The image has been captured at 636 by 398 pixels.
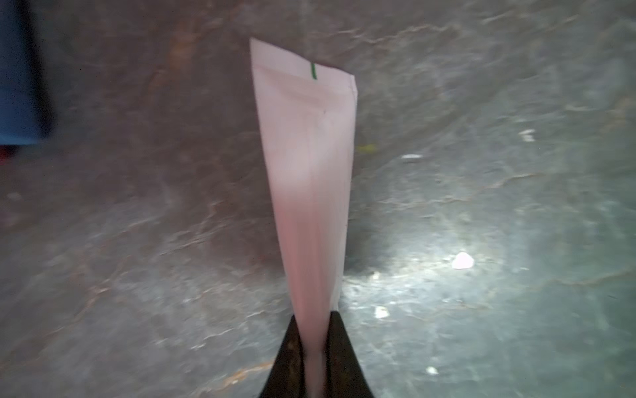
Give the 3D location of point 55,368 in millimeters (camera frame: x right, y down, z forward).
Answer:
(-197, 121, 168)

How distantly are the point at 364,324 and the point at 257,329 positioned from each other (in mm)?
64

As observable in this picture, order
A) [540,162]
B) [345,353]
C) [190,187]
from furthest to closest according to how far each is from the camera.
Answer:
[190,187] > [540,162] > [345,353]

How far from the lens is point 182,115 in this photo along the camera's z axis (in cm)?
11.5

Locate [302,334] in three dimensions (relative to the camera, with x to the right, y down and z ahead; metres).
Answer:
(-0.005, 0.046, 0.081)

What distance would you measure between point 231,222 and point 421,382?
5.44 inches

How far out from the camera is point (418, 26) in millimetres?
94

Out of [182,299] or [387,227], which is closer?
[387,227]

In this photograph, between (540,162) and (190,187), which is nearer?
(540,162)

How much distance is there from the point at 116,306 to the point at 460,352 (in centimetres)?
21.3

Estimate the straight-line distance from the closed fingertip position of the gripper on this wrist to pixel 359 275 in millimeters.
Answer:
35

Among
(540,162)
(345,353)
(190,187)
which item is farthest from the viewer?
(190,187)

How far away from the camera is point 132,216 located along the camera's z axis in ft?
0.431

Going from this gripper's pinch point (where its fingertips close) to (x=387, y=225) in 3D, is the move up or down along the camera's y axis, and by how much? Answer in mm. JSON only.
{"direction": "up", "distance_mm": 37}

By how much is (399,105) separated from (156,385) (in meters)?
0.229

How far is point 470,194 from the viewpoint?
4.10 inches

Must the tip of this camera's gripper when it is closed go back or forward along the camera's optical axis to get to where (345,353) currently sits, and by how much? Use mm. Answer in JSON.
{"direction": "back", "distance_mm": 25}

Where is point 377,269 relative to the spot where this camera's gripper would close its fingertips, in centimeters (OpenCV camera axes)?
(3.2, -1.5, 2.2)

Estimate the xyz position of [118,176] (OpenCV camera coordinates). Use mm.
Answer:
(-113, -11, 127)

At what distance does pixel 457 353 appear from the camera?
0.397 feet

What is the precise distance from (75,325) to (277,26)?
22.6 centimetres

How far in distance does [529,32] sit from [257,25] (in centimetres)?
11.4

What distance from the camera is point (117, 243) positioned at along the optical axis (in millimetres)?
137

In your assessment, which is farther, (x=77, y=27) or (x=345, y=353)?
(x=77, y=27)

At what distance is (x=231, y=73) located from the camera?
108 millimetres

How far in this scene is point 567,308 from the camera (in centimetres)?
10.9

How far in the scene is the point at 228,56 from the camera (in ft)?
0.348
